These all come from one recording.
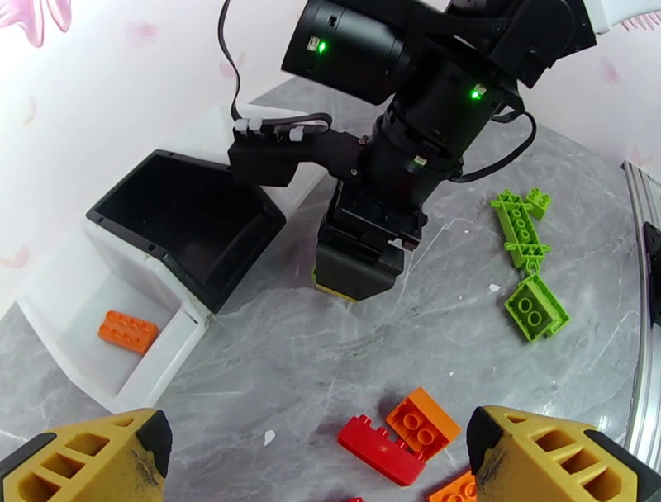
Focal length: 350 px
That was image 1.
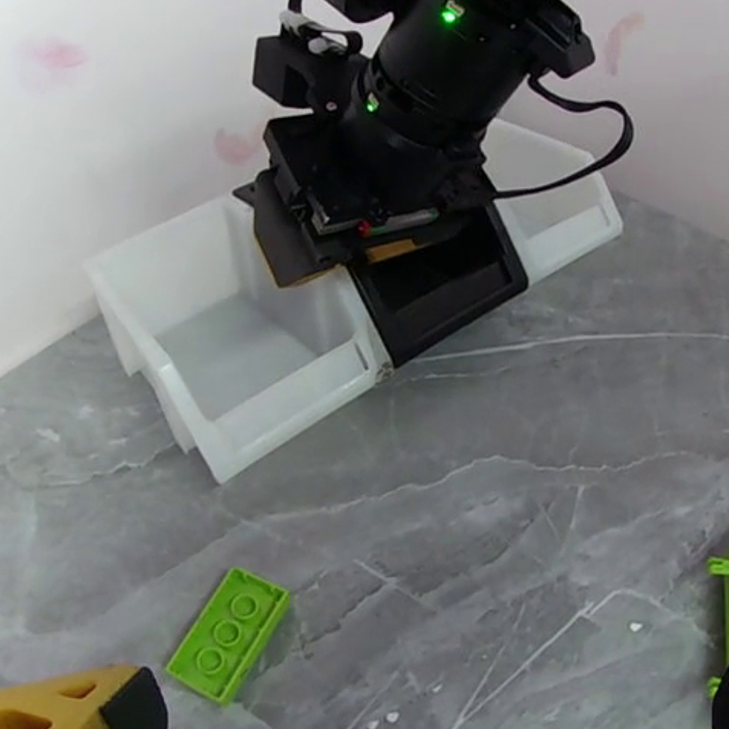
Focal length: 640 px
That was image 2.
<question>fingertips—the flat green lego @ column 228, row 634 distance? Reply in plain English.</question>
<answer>I estimate 8 inches.</answer>
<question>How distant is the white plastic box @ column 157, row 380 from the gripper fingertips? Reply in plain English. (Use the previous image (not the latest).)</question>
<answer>It's 8 inches.</answer>
